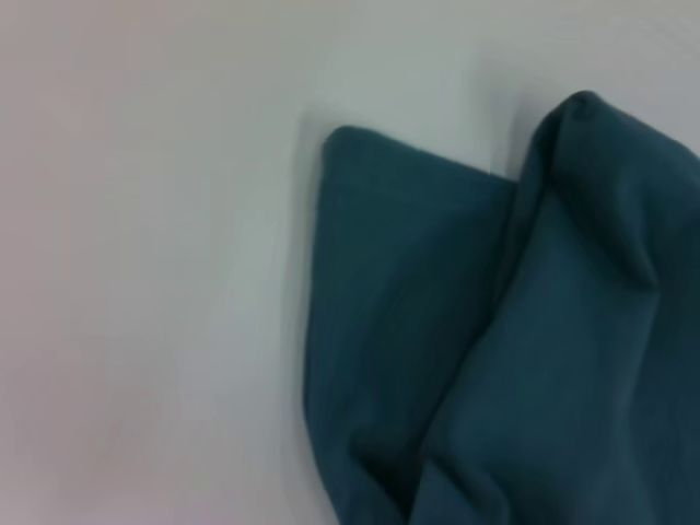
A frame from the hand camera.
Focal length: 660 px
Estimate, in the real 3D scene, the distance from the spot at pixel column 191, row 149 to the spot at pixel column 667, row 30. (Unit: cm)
Roughly 26 cm.
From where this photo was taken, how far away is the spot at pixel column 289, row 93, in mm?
Roughly 240 mm from the viewpoint.
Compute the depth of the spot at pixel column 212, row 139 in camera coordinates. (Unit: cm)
About 22 cm from the camera.
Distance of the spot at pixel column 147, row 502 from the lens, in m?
Its depth is about 0.18 m.
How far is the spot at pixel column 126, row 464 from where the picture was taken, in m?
Its depth is about 0.18 m.
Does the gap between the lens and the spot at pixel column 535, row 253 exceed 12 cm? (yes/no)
Yes
